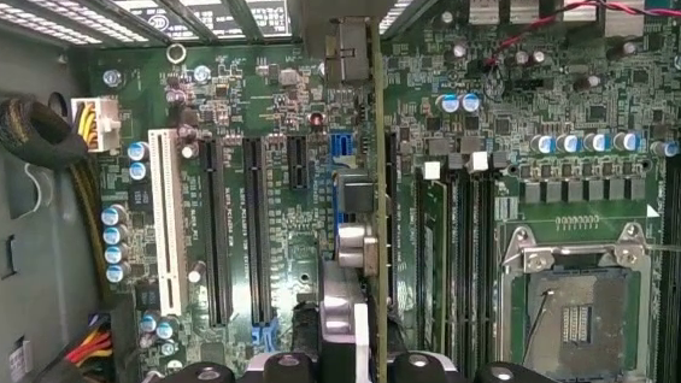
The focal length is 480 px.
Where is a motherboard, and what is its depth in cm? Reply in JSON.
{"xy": [529, 152], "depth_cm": 22.8}
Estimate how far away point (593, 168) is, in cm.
22.9
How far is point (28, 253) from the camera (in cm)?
18.0
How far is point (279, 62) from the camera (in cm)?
22.1
